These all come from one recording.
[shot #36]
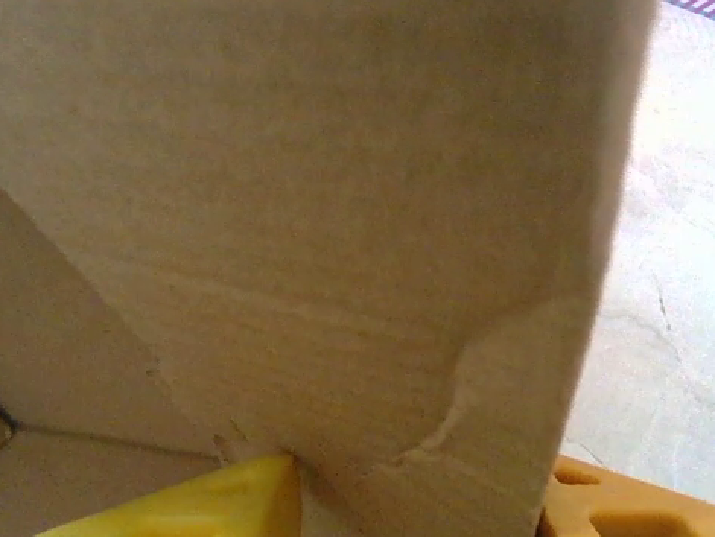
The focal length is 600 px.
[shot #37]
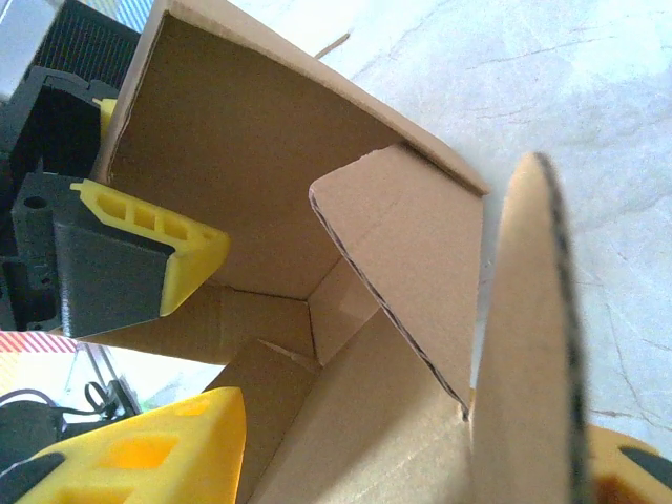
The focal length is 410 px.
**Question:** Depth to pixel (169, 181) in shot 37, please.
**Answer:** 18.3 centimeters

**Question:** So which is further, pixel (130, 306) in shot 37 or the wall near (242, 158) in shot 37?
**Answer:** the wall near (242, 158) in shot 37

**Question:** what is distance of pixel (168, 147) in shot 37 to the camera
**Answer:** 16.9 centimeters

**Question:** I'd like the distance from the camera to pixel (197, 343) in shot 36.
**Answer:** 7.9 centimeters

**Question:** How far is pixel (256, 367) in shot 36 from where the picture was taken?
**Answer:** 7.9 centimeters

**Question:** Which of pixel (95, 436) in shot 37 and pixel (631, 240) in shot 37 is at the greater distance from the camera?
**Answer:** pixel (631, 240) in shot 37

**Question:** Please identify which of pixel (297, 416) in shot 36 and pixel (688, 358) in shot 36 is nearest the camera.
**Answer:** pixel (297, 416) in shot 36

